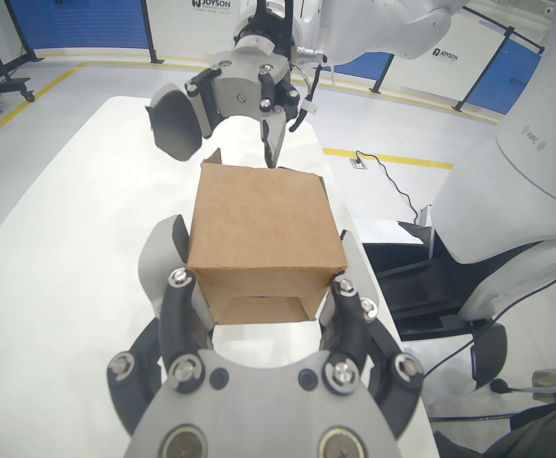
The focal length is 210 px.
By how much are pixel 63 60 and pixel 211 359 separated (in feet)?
12.832

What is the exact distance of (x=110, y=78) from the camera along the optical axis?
6.641ft

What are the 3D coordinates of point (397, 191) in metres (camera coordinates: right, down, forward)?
(0.992, -0.316, 1.535)

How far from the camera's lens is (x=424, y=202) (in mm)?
1506

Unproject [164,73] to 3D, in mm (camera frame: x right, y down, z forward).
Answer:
(-1156, -1826, 2266)

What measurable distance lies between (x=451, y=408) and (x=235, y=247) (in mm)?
1139

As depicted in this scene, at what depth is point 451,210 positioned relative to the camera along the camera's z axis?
36.9cm

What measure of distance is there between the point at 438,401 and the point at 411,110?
11.076ft

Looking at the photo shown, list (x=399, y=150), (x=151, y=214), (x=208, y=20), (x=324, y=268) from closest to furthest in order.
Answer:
(x=324, y=268), (x=151, y=214), (x=399, y=150), (x=208, y=20)

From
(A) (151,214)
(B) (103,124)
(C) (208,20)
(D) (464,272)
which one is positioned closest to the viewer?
(A) (151,214)

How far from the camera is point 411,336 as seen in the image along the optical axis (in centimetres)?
62.2

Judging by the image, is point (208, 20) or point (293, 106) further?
point (208, 20)

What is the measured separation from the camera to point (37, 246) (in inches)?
10.79

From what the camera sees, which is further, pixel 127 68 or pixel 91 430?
pixel 127 68

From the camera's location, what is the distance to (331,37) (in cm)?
26.6

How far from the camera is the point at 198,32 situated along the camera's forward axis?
7.346 ft

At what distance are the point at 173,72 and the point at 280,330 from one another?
9.986 ft

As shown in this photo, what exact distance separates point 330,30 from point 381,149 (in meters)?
1.965

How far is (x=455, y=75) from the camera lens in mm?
2706

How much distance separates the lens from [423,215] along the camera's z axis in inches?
53.52

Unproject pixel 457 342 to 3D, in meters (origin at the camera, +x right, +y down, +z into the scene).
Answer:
(0.519, 0.298, 0.524)

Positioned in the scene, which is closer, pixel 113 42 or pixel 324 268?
pixel 324 268

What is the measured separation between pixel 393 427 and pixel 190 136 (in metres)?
0.222
